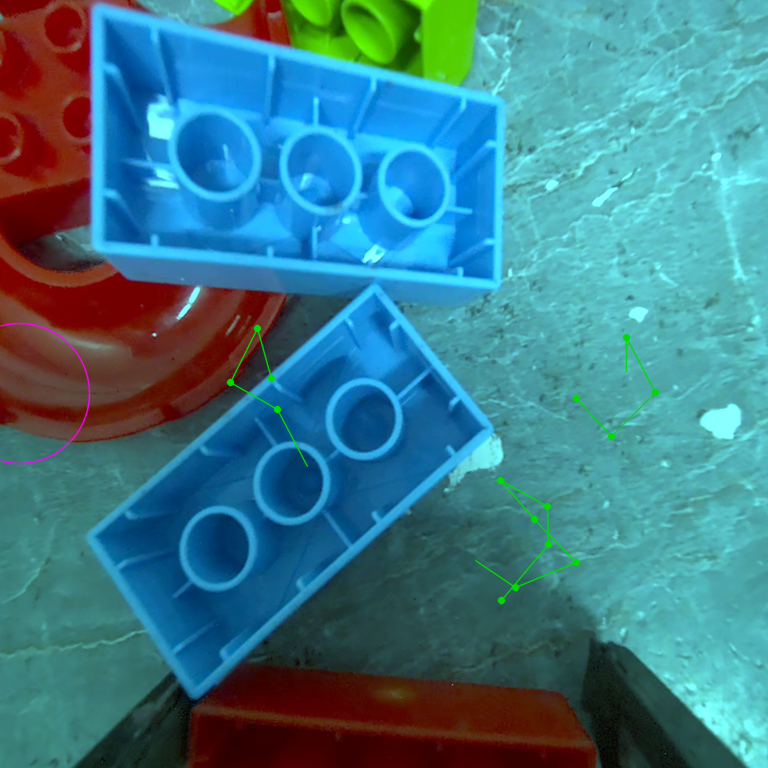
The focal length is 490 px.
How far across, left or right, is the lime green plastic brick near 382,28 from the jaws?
left 4 mm
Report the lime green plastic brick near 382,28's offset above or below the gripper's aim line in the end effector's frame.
up 108 mm
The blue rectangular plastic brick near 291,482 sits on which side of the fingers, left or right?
left
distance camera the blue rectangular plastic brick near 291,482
about 89 mm
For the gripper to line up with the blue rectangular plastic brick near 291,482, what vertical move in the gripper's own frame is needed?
up 37 mm
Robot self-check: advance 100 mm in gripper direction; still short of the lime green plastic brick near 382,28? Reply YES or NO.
NO
